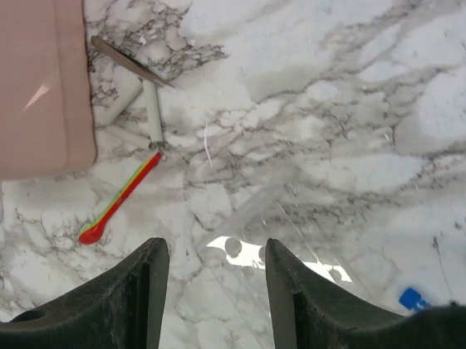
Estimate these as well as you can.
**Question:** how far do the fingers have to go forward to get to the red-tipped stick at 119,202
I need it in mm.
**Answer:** Counting only the direction the gripper points, the red-tipped stick at 119,202 is ahead of the jaw tips by 143 mm.

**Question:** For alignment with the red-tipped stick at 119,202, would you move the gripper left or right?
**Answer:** With respect to the fingers, the red-tipped stick at 119,202 is located on the left.

